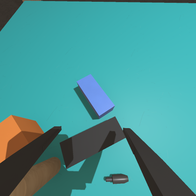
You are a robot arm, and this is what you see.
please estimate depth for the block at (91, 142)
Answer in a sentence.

I'd estimate 14.1 cm.

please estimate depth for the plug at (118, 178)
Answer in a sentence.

I'd estimate 13.8 cm.

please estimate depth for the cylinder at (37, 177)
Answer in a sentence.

I'd estimate 9.8 cm.

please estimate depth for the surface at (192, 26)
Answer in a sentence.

I'd estimate 30.7 cm.

